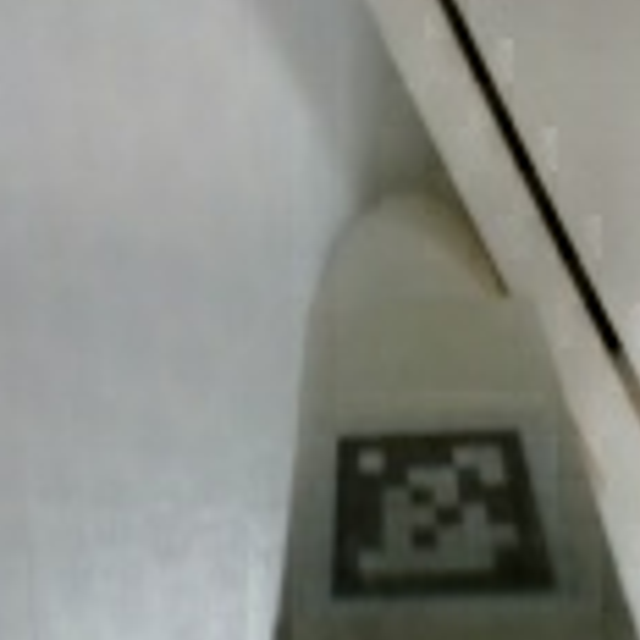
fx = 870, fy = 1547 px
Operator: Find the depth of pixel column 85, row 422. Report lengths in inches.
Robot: ~5.8 in
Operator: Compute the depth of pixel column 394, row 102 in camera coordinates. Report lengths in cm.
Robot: ~13.6 cm
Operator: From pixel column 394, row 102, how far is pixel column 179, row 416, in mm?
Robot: ~46 mm
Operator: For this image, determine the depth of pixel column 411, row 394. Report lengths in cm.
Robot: ~8.9 cm
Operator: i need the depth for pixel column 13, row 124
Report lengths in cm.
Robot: ~13.9 cm
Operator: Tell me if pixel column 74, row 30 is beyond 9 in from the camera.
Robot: No
